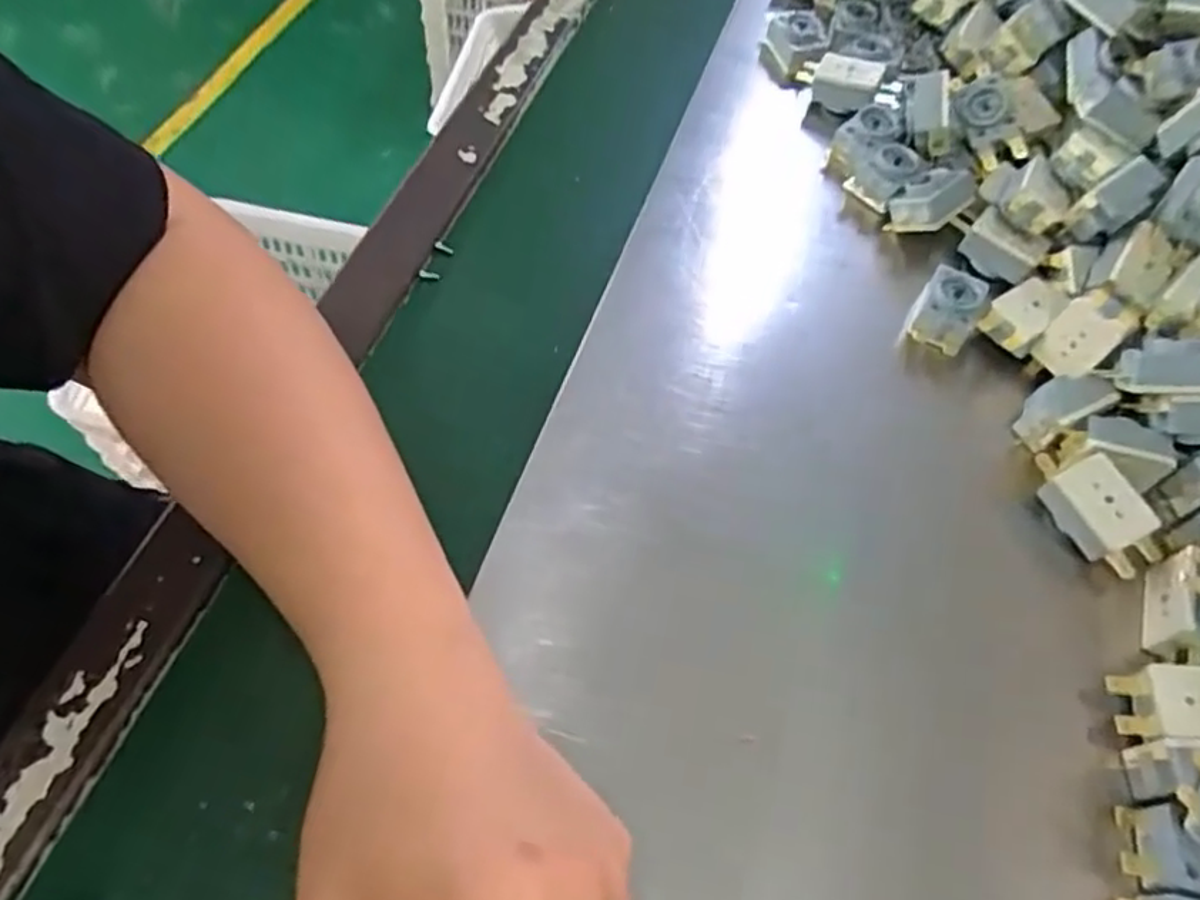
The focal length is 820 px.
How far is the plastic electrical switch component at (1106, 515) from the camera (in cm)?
34.6
